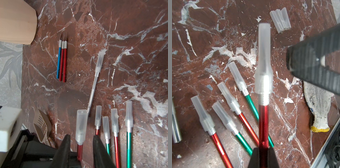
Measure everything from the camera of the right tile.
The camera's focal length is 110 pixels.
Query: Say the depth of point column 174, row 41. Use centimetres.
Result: Around 14cm.
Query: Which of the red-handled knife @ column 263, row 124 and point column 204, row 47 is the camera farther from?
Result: point column 204, row 47
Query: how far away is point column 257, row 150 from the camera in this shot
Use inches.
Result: I'd say 3in.
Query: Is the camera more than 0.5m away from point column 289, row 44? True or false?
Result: false
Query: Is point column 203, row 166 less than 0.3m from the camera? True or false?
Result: true
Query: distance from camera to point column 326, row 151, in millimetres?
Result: The depth is 275mm.
